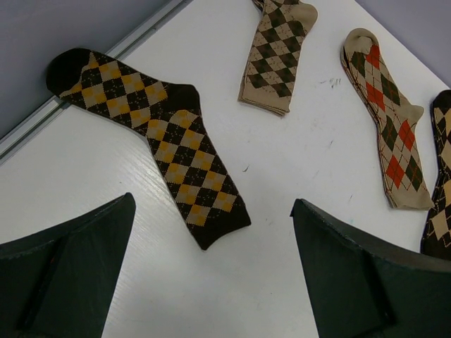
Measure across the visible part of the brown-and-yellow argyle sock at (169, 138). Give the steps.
Physical size ≈ 31.2 cm
Endpoints: (82, 47), (250, 223)
Size in the image = √((250 − 82)² + (223 − 47)²) = 243 px
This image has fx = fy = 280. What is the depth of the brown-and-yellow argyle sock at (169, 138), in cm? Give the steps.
Depth = focal length × physical size / size in the image = 280 × 31.2 / 243 = 36.0 cm
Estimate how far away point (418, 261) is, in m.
0.068
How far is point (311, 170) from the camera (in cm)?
40.1
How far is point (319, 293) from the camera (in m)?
0.108
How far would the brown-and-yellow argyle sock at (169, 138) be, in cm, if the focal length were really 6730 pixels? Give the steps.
Depth = focal length × physical size / size in the image = 6730 × 31.2 / 243 = 864.1 cm
